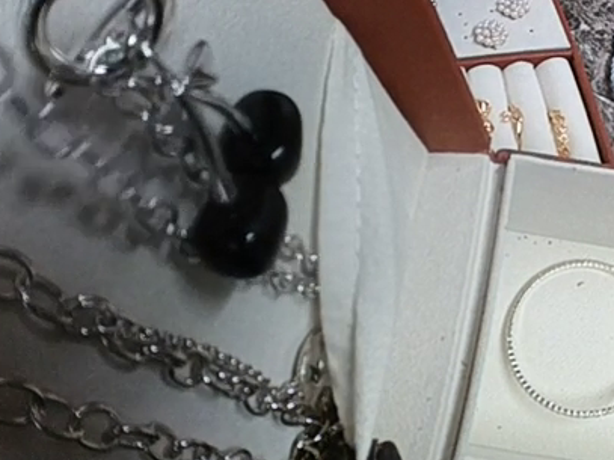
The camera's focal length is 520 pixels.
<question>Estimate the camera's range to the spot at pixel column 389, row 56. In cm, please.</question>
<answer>The spot at pixel column 389, row 56 sits about 10.6 cm away.</answer>
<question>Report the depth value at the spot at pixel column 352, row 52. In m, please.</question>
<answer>Close to 0.100 m.</answer>
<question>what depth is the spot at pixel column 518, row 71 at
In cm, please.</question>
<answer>Estimated at 18.9 cm.</answer>
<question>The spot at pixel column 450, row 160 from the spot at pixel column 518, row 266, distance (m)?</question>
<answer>About 0.060 m.</answer>
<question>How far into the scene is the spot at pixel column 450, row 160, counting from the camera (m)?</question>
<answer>Looks like 0.141 m.</answer>
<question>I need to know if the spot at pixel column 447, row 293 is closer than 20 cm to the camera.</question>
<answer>yes</answer>
